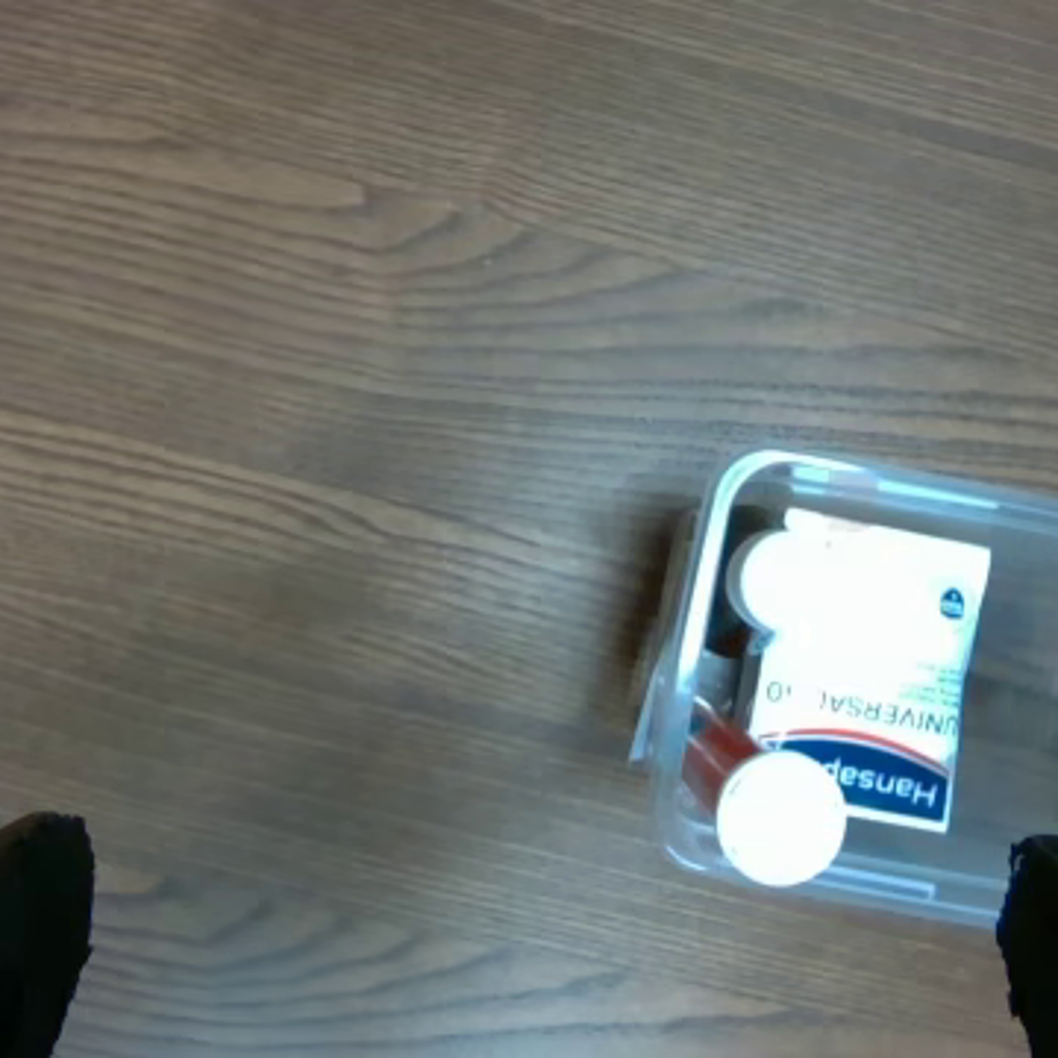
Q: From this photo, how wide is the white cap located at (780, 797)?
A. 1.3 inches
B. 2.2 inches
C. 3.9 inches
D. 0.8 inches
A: A.
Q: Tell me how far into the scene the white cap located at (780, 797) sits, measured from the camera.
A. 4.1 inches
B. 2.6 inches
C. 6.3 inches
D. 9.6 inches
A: D.
